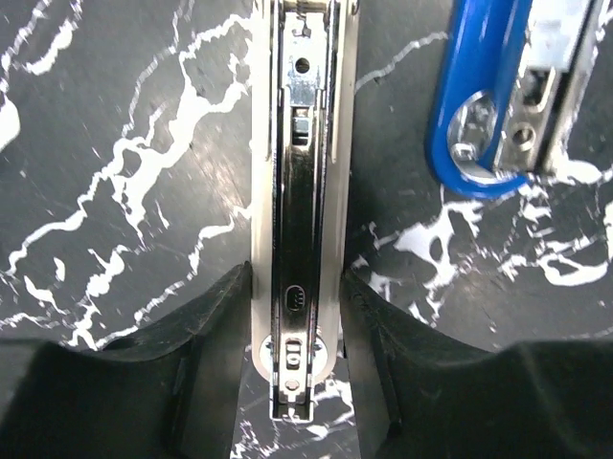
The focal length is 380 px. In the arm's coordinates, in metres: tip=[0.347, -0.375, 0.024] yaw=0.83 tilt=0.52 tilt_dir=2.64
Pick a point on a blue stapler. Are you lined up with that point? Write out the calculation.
Blue stapler: at (518, 64)
Spot straight below the gripper: (294, 279)
Error right in the picture ≈ 0.060 m
Error up in the picture ≈ 0.077 m
Picture right, in the arm's axes = (cos(yaw), sin(yaw)) = (cos(0.83), sin(0.83)) = (0.675, 0.738)
Picture up, in the arm's axes = (-sin(yaw), cos(yaw)) = (-0.738, 0.675)
Move = error right * picture right + error up * picture up = 0.060 * (0.675, 0.738) + 0.077 * (-0.738, 0.675) = (-0.016, 0.096) m
New position = tip + move = (0.347, -0.375) + (-0.016, 0.096) = (0.331, -0.279) m
Distance to move = sqrt((-0.016)^2 + 0.096^2) = 0.097 m
Lined up (within 0.02 m)? 0.097 >= 0.02, so no
